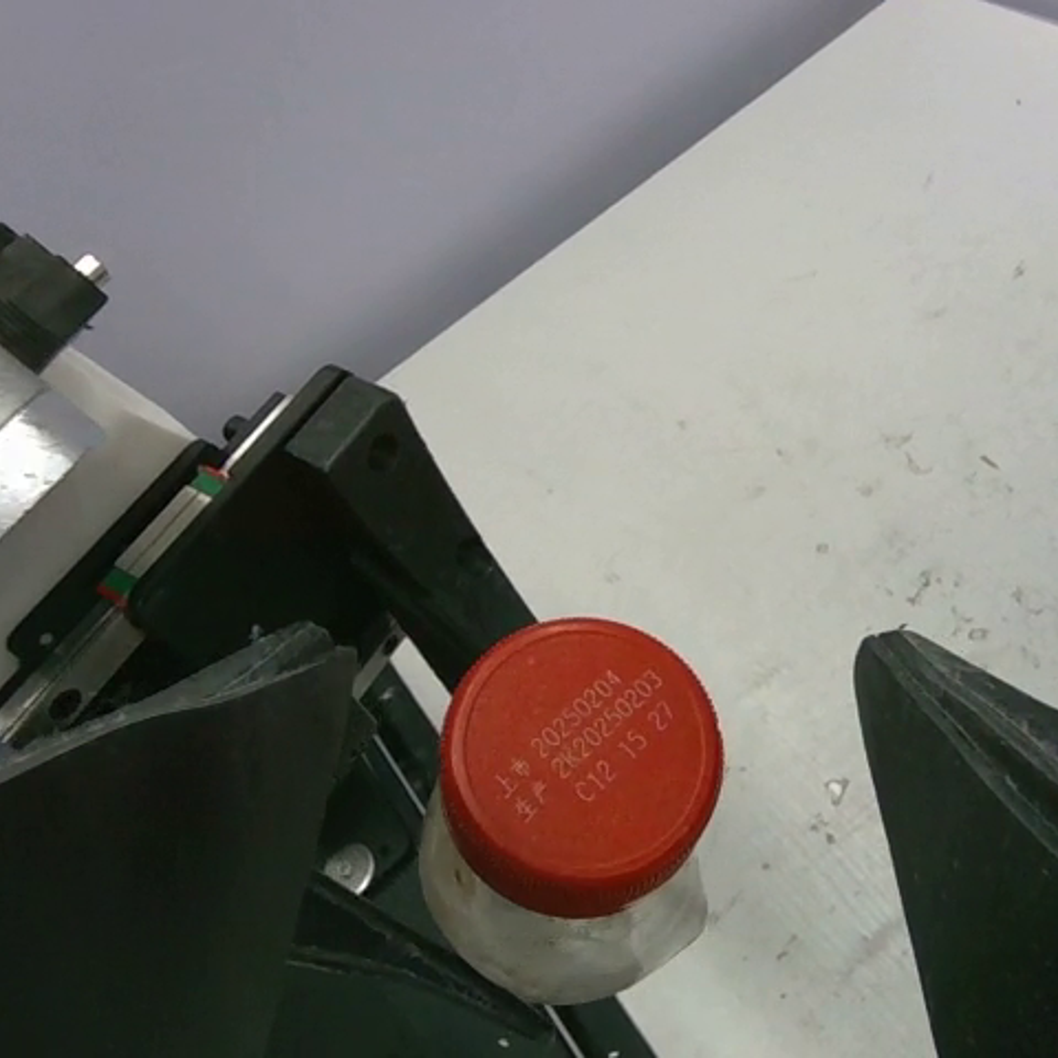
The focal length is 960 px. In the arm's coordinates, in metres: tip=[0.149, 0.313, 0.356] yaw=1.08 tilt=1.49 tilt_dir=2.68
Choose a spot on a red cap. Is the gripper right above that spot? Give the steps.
Red cap: pixel (583, 743)
Where the gripper would land: (599, 644)
Offset right in the image ≈ -0.002 m
Offset up in the image ≈ -0.017 m
Image right, in the arm's axes = (cos(yaw), sin(yaw)) = (cos(1.08), sin(1.08)) = (0.471, 0.882)
Image up, in the arm's axes = (-sin(yaw), cos(yaw)) = (-0.882, 0.471)
Move = offset right × image right + offset up × image up = -0.002 × (0.471, 0.882) + (-0.017) × (-0.882, 0.471) = (0.014, -0.010) m
Goal = tip + move = (0.149, 0.313) + (0.014, -0.010) = (0.163, 0.303) m
Length of the move = √(0.014² + (-0.010)²) = 0.017 m
Lined up (within 0.02 m)? 0.017 < 0.02, so yes
